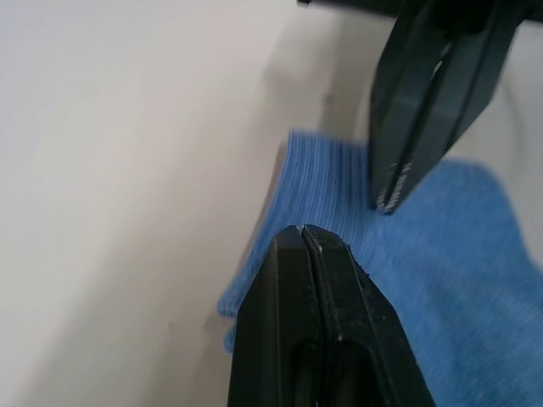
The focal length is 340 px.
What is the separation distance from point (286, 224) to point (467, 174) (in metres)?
0.08

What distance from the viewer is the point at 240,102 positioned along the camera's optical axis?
16.8cm

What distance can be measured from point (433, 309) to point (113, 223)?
0.381ft

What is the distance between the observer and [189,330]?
0.11 meters

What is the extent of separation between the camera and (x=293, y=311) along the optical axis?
0.06 meters

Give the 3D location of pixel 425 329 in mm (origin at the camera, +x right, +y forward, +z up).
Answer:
(45, 97, -37)

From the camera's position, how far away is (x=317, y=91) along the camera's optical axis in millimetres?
176

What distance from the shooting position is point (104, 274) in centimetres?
11.8

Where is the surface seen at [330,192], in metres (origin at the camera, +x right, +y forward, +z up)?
(0.021, 0.121, 0.003)

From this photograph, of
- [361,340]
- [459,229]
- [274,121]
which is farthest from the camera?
[274,121]

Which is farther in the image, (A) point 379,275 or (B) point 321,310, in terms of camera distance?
(A) point 379,275

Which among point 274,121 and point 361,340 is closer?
point 361,340

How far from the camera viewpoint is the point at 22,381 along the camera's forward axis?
10.0 cm

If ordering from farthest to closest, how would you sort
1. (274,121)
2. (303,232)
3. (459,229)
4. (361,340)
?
1. (274,121)
2. (459,229)
3. (303,232)
4. (361,340)

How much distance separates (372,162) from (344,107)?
8.0cm

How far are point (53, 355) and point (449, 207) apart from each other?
14.3cm

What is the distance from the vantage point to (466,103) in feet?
0.32

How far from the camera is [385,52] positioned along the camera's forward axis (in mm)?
106

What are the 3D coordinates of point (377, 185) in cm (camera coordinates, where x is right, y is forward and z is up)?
(3.1, 9.8, 0.5)

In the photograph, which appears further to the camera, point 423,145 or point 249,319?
point 423,145

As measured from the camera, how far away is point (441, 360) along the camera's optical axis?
9.2 centimetres
